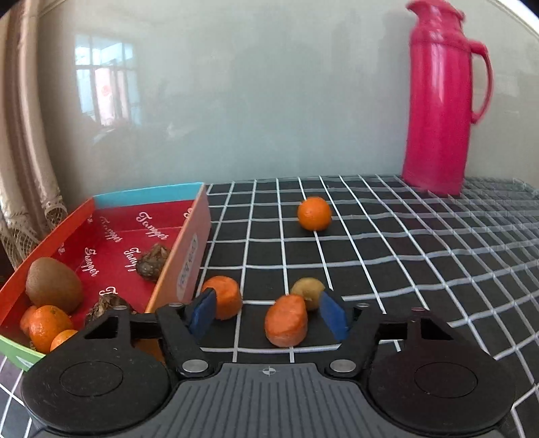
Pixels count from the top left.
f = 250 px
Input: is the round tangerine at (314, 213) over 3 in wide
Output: no
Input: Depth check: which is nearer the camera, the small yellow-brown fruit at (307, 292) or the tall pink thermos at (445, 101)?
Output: the small yellow-brown fruit
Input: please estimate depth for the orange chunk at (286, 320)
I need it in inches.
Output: ~6.2 in
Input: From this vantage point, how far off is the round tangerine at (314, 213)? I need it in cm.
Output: ~27.7 cm
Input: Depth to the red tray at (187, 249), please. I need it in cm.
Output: ~19.6 cm
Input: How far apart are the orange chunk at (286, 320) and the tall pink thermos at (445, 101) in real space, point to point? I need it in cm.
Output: ~42.1 cm
